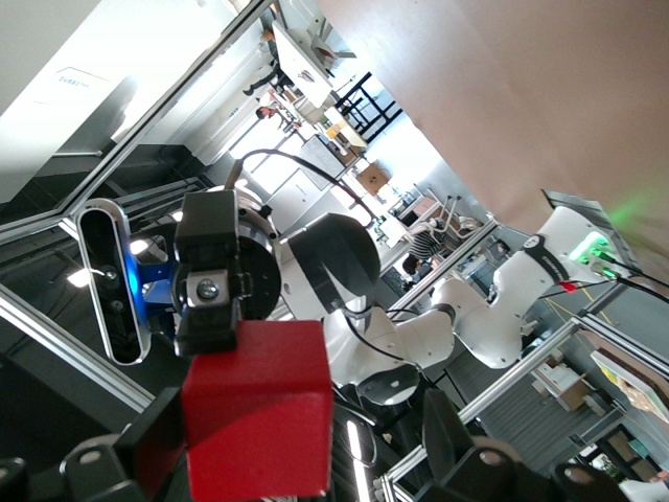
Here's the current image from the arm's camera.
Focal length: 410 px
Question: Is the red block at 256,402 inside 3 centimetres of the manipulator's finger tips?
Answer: No

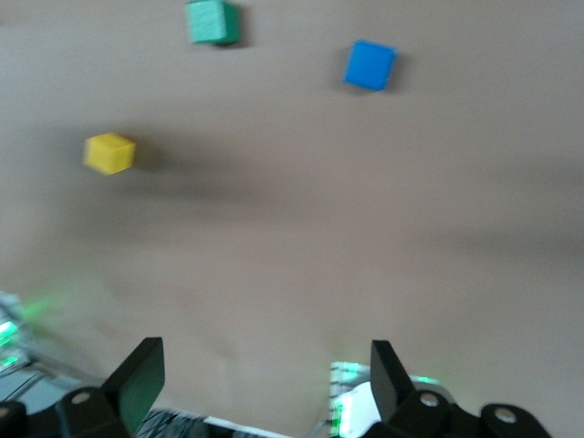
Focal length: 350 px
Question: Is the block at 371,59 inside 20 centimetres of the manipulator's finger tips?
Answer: No

